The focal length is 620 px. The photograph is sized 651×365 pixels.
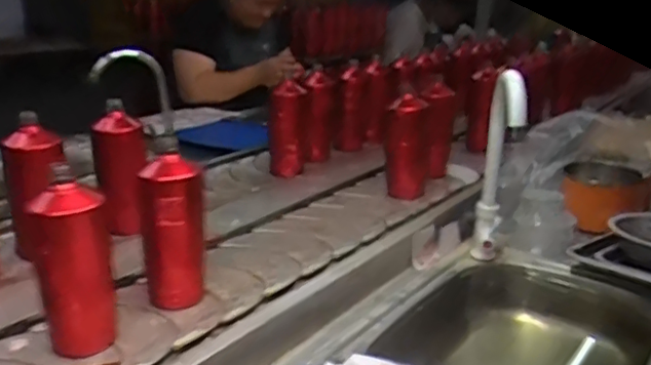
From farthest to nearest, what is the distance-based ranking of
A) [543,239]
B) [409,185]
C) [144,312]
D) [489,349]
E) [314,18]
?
1. [314,18]
2. [409,185]
3. [543,239]
4. [489,349]
5. [144,312]

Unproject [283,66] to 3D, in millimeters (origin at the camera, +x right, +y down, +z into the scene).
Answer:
(-115, -322, 1720)

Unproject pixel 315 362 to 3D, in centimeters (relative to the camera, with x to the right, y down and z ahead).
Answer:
(-1.1, 19.8, 68.5)

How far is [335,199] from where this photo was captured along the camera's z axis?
1104 millimetres

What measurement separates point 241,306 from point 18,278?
1.027 ft

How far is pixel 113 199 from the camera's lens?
95.8cm

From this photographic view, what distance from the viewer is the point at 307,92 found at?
1.221 meters

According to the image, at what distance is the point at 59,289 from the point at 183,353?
0.491ft

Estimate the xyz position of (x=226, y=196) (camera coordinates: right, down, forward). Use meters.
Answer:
(-0.179, 0.025, 1.127)

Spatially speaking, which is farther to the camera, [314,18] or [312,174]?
[314,18]

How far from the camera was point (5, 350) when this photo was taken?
2.276ft

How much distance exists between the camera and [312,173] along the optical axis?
124.4 cm

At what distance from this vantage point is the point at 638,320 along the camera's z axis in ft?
2.863

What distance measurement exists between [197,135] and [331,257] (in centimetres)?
87.5

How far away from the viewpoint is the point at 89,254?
660mm

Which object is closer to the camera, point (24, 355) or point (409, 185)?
point (24, 355)

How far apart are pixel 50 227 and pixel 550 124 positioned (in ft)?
2.979

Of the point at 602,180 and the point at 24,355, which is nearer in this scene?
the point at 24,355

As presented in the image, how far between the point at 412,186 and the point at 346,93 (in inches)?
13.73

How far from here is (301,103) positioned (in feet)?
4.146

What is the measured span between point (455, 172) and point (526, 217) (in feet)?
0.952

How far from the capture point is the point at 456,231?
101.8cm

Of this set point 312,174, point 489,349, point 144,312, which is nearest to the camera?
point 144,312
